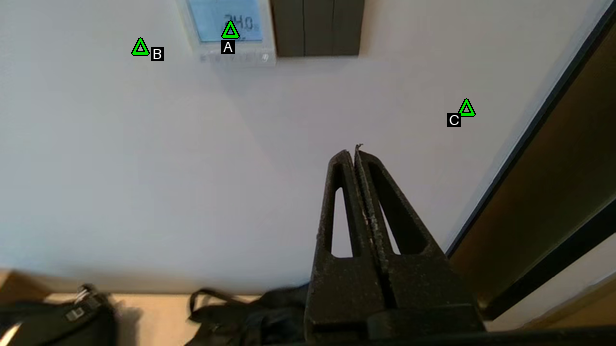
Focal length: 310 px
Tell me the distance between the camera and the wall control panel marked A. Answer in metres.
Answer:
About 0.298 m.
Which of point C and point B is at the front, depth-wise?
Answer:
Pretty sure it's point B.
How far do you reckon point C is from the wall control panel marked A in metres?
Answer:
approx 0.295 m
